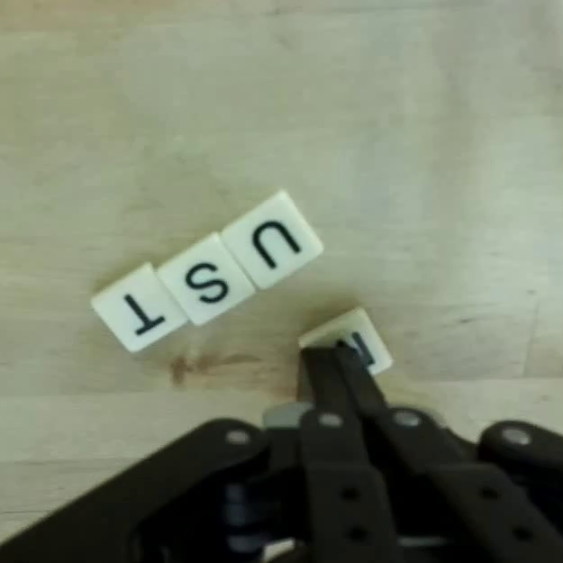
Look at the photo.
Prompt: How wide is the tile at (271,240), so I know how far to open the claw?
A) 0.7 inches B) 1.5 inches
Response: A) 0.7 inches

Prompt: For this image, determine the depth of the tile at (271,240).
A) 6.2 inches B) 13.2 inches
Response: A) 6.2 inches

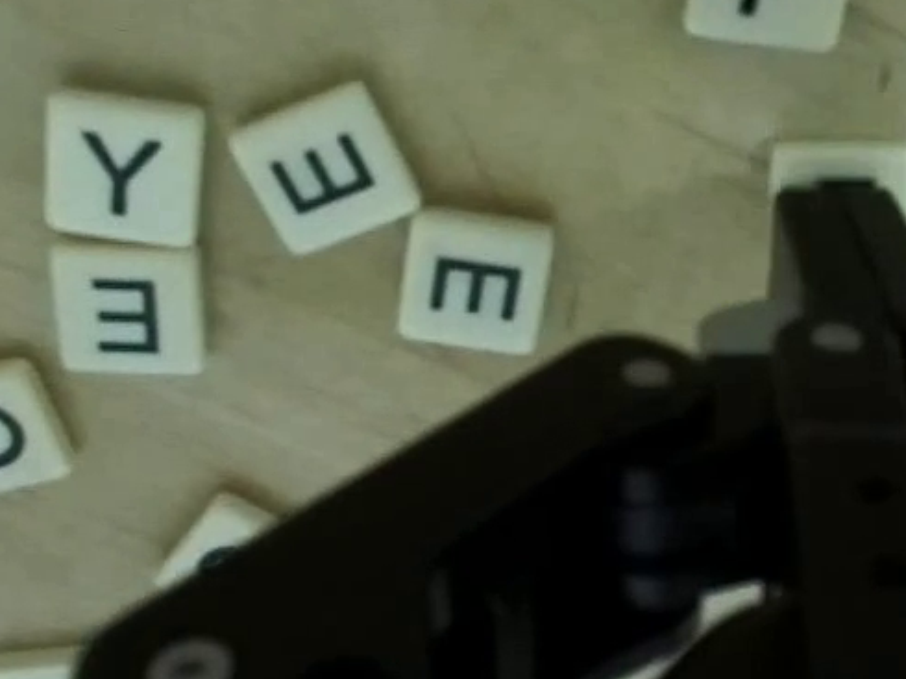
Prompt: For this image, determine the depth of the tile at (322,161).
A) 3.6 inches B) 6.7 inches
Response: B) 6.7 inches

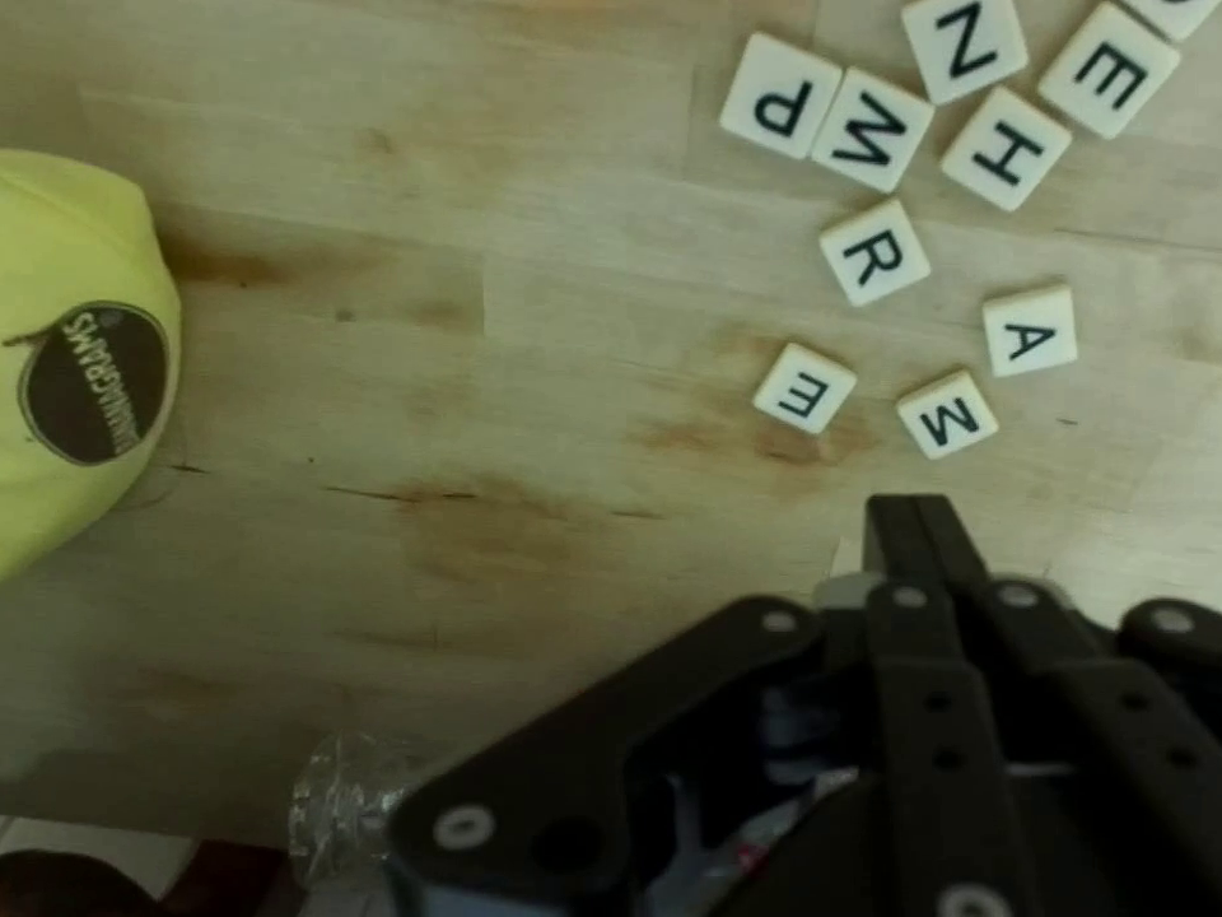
Prompt: For this image, determine the depth of the tile at (1008,148).
A) 41.8 inches B) 7.2 inches C) 23.2 inches D) 12.9 inches
Response: B) 7.2 inches

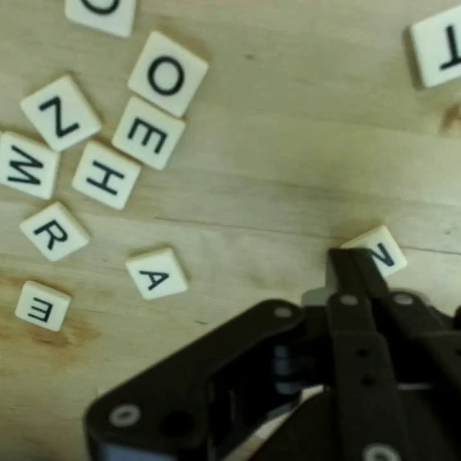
Prompt: For this image, determine the depth of the tile at (170,71).
A) 5.5 inches B) 9.7 inches C) 3.1 inches
Response: A) 5.5 inches

